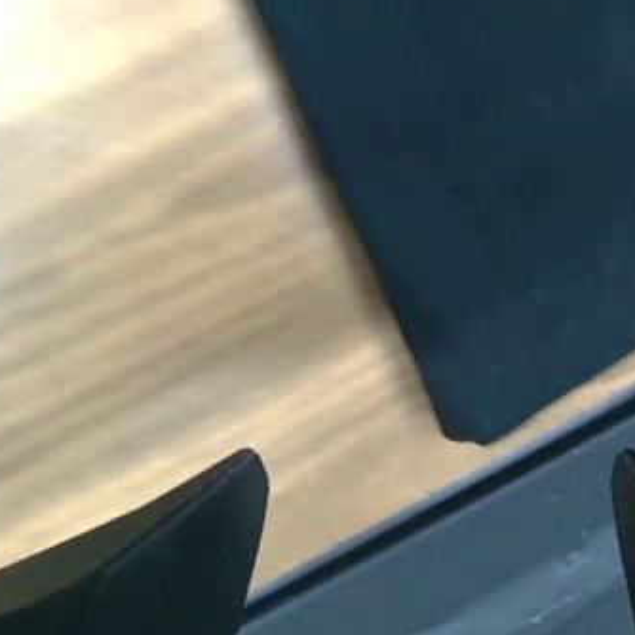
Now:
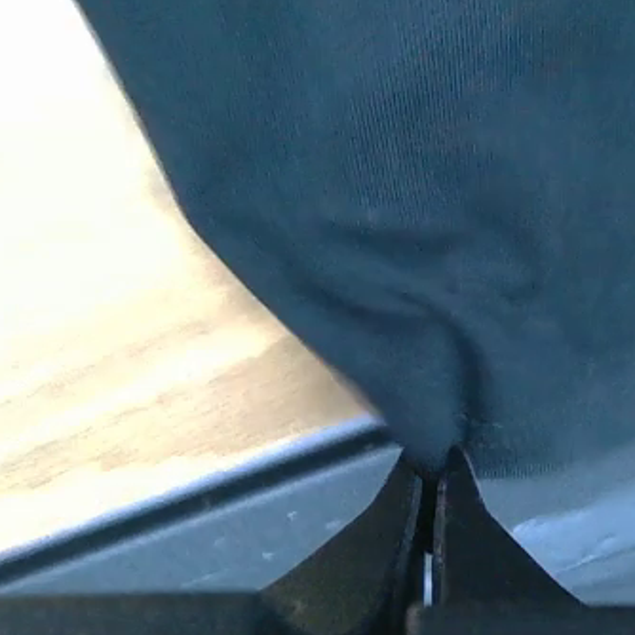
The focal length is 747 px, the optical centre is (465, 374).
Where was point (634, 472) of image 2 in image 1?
[481, 585]
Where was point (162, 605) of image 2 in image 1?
on the gripper
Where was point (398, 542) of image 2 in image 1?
on the gripper
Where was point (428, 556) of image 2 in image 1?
on the gripper
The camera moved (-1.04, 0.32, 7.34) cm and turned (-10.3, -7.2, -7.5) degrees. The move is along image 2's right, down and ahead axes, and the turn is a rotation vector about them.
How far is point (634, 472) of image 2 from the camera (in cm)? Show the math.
In image 1: (481, 585)
Lens distortion: small
Corrected for the turn = (481, 585) rotated by (10.3, 7.2, 7.5) degrees = (555, 453)
Parallax in x = 555 - 634 = -79 px
Pixels from centre = 555 - 465 = 90 px
Depth = (focal length × move right - pixels from centre × move ahead) / parallax = (747 × (-1.04) - 90 × 7.34) / (-79) = (-776.88 - 660.6) / (-79) = -1437.48 / (-79) = 18.2 cm
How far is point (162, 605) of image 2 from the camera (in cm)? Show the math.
In image 1: it moves with the camera, so can't triangulate
Depth by eye ≈ 3.4 cm
